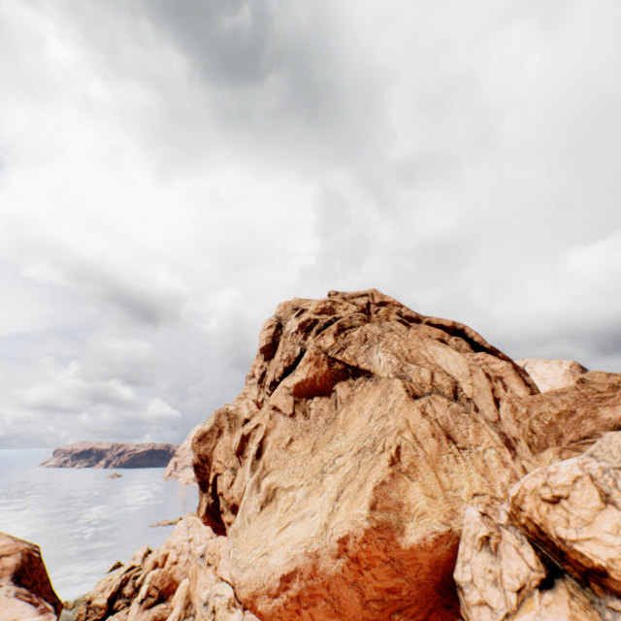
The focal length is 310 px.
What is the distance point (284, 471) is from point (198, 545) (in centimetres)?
3707

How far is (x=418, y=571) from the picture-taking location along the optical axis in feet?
48.0

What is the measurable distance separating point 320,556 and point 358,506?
2800 millimetres

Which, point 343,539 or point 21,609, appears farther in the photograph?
point 21,609

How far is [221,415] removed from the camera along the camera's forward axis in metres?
37.7

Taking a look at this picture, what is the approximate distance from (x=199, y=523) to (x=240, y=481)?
33732 millimetres

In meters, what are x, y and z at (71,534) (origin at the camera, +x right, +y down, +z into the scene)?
(-57.24, 53.53, 74.31)

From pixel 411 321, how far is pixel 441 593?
78.2 ft

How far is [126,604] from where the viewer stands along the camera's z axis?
41.1m

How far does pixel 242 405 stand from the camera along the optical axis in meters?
36.6

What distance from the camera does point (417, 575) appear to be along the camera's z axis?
1464 centimetres

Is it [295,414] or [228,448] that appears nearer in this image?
[295,414]

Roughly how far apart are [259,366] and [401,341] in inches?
512

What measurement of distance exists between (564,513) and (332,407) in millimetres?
13948

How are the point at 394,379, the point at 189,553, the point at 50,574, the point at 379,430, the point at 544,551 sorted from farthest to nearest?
the point at 50,574 > the point at 189,553 > the point at 394,379 > the point at 379,430 > the point at 544,551

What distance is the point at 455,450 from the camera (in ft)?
60.2

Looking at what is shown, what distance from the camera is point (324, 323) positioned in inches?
1107

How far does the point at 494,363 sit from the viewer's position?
93.4 ft

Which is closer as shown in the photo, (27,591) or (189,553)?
(27,591)

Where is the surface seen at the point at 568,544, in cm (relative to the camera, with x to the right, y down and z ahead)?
(975, 887, 1175)

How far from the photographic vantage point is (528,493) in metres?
13.4

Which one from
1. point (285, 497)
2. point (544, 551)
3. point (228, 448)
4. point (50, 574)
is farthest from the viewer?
point (50, 574)

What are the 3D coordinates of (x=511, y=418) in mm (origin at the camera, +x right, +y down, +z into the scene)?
(14549, 7818, 22438)
